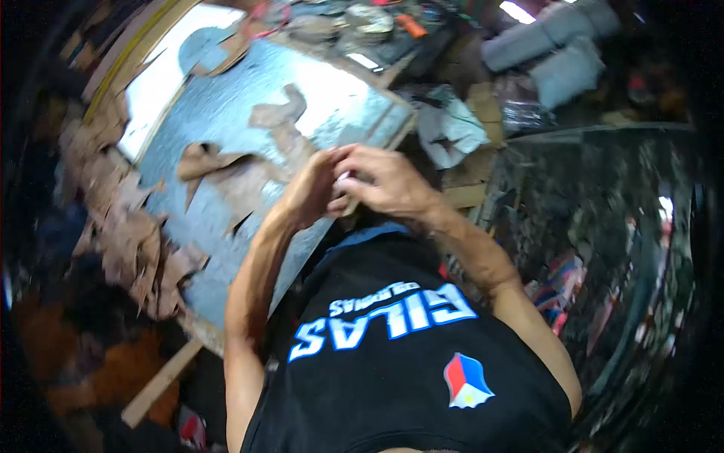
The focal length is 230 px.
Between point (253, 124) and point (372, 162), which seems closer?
point (372, 162)

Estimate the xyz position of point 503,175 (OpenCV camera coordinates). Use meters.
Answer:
(1.048, -0.363, 1.374)

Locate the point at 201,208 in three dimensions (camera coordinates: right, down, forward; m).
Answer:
(-0.400, -0.049, 0.507)

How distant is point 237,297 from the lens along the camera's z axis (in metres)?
0.302

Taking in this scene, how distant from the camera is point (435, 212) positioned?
285mm

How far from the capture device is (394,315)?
0.264m

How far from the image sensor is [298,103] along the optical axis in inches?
19.87

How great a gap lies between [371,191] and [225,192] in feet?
1.358

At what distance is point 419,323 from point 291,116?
503 mm

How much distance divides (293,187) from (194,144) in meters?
0.375

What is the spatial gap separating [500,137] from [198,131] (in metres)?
1.712

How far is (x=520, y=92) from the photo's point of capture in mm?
1336

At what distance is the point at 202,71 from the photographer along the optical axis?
472mm

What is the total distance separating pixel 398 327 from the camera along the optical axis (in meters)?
0.242

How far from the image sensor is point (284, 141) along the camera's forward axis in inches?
19.28

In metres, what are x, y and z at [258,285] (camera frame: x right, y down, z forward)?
(-0.141, 0.085, 0.312)

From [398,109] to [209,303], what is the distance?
69.3 cm

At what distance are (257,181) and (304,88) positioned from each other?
0.865 feet

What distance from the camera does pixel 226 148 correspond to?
0.503 metres
